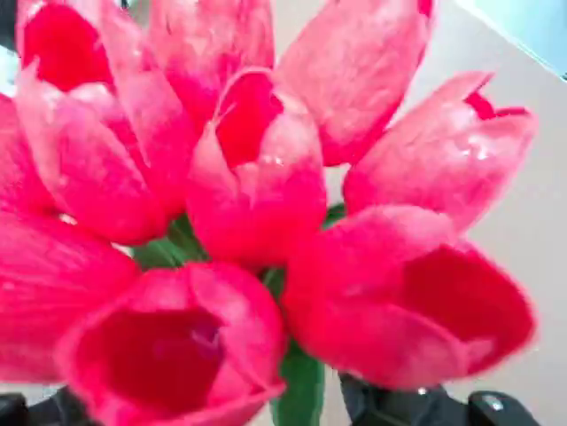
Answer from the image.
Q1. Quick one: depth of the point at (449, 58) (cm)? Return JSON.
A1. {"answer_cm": 45.5}

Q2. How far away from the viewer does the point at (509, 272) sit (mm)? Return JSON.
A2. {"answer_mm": 402}

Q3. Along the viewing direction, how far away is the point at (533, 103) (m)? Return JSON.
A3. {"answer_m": 0.445}

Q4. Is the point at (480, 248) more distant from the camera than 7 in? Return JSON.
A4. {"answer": true}

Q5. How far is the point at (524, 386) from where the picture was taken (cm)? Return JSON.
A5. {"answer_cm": 37.7}

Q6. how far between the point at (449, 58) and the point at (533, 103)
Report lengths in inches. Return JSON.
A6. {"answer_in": 4.9}

